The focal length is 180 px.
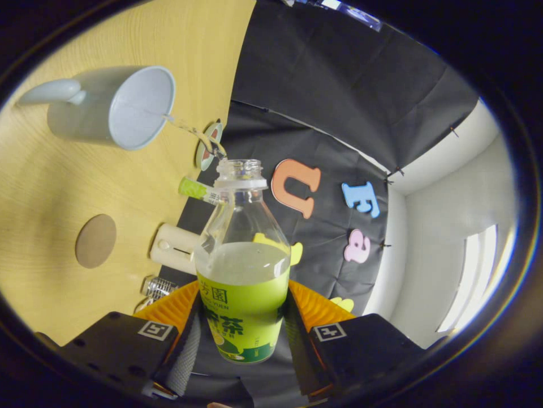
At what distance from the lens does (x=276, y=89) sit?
0.810 meters

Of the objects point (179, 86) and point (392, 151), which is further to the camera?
point (392, 151)

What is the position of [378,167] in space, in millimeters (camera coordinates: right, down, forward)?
(904, -346, 1296)

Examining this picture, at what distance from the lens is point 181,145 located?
0.517 meters

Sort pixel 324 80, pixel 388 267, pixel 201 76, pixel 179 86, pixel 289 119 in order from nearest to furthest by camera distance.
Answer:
pixel 179 86 → pixel 201 76 → pixel 324 80 → pixel 289 119 → pixel 388 267

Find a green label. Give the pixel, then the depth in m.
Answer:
(248, 308), 0.088 m

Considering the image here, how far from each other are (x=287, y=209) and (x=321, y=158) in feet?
1.459

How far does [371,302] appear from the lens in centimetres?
113.2

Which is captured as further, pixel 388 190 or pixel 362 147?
pixel 388 190

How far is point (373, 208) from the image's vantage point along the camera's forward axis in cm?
117.3

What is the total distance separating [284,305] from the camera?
111mm

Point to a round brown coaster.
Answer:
(95,241)

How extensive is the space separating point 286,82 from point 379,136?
729 mm

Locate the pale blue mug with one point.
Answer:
(112, 107)

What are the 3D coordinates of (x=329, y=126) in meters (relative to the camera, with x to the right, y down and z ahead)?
(0.383, -0.561, 1.017)

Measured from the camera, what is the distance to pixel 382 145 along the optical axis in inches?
41.82

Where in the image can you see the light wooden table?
(39,187)

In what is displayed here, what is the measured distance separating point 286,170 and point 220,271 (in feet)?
2.946

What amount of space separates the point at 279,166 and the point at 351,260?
0.781m

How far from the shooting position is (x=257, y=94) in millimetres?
853

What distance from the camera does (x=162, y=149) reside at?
40.3 cm
